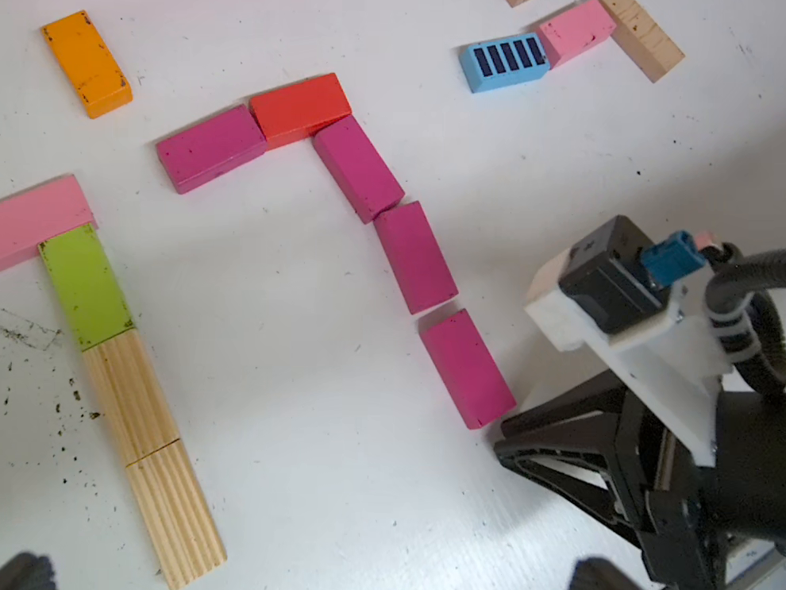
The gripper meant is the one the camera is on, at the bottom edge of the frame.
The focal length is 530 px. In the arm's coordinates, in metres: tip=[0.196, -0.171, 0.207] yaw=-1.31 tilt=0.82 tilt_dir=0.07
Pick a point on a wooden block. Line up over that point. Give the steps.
Wooden block: pixel (176, 516)
Spot straight below the gripper: (242, 513)
Offset right in the picture ≈ -0.032 m
Offset up in the picture ≈ -0.001 m
Picture right, in the arm's axes = (cos(yaw), sin(yaw)) = (cos(-1.31), sin(-1.31)) = (0.258, -0.966)
Picture up, in the arm's axes = (-sin(yaw), cos(yaw)) = (0.966, 0.258)
Move = offset right * picture right + offset up * picture up = -0.032 * (0.258, -0.966) + (-0.001) * (0.966, 0.258) = (-0.009, 0.031) m
Target = tip + move = (0.196, -0.171) + (-0.009, 0.031) = (0.187, -0.140) m
Distance to move = sqrt((-0.009)^2 + 0.031^2) = 0.032 m
Lined up before the move (within 0.02 m)? 0.032 >= 0.02, so no
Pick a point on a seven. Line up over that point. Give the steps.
Seven: pixel (412, 257)
Spot straight below the gripper: (242, 513)
Offset right in the picture ≈ 0.093 m
Offset up in the picture ≈ 0.131 m
Picture right, in the arm's axes = (cos(yaw), sin(yaw)) = (cos(-1.31), sin(-1.31)) = (0.258, -0.966)
Picture up, in the arm's axes = (-sin(yaw), cos(yaw)) = (0.966, 0.258)
Move = offset right * picture right + offset up * picture up = 0.093 * (0.258, -0.966) + 0.131 * (0.966, 0.258) = (0.151, -0.056) m
Target = tip + move = (0.196, -0.171) + (0.151, -0.056) = (0.347, -0.227) m
Distance to move = sqrt(0.151^2 + (-0.056)^2) = 0.161 m
Lined up before the move (within 0.02 m)? 0.161 >= 0.02, so no
